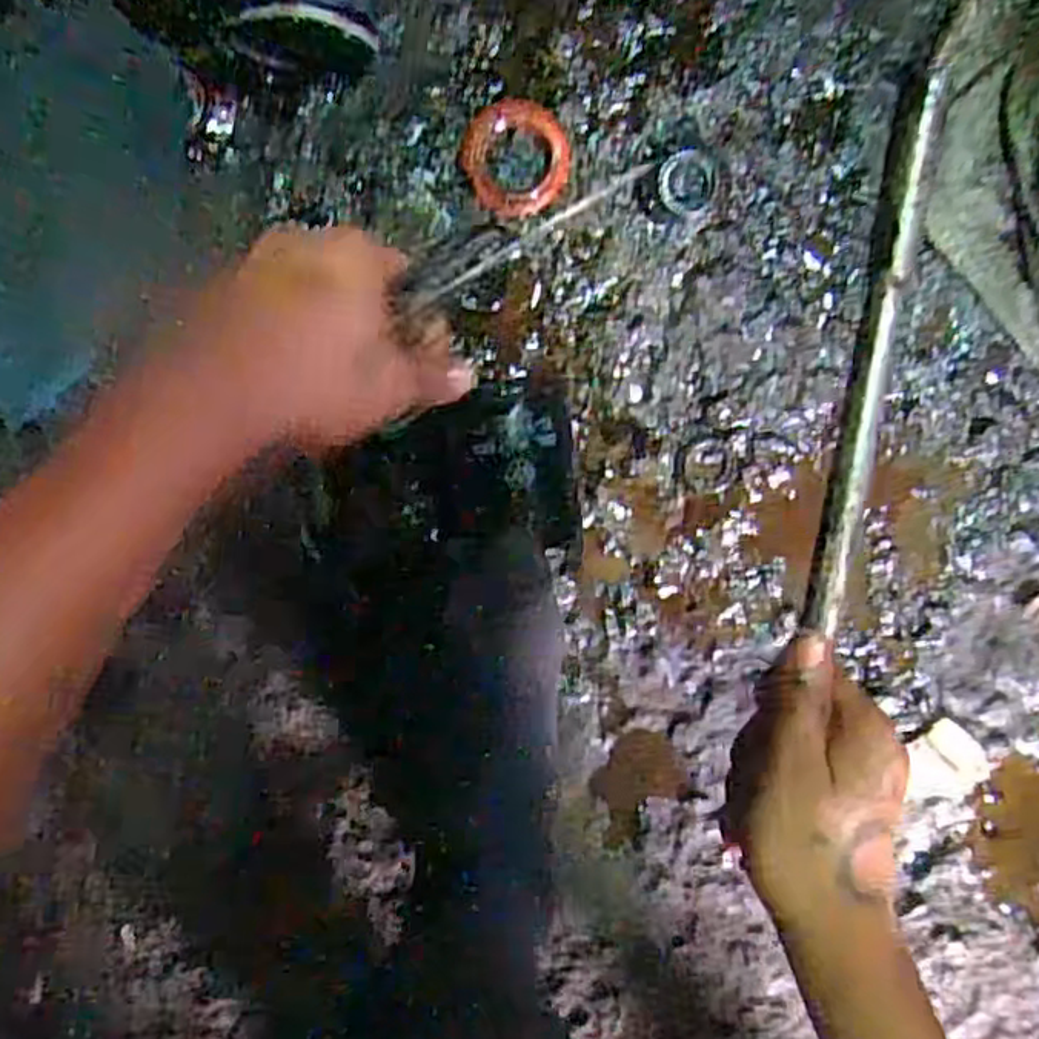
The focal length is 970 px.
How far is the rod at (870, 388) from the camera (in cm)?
37.1
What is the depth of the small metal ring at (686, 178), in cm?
49.4
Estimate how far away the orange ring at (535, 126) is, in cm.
49.2
